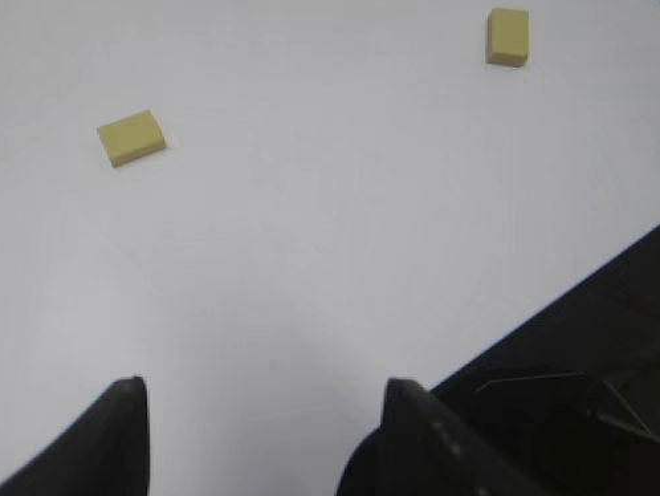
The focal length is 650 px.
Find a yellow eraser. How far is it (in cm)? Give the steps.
Position in the image: (131, 138)
Opposite edges: (105, 148), (160, 127)
Span in pixels = sqrt((160 - 105)**2 + (148 - 127)**2) = 59 px
True span ~ 3.2 cm
Distance from the camera = focal length * true span / span in pixels = 650 * 3.2 / 59 = 35.3 cm
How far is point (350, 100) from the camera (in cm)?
37.6
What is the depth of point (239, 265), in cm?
34.2
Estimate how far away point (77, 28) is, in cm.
39.2
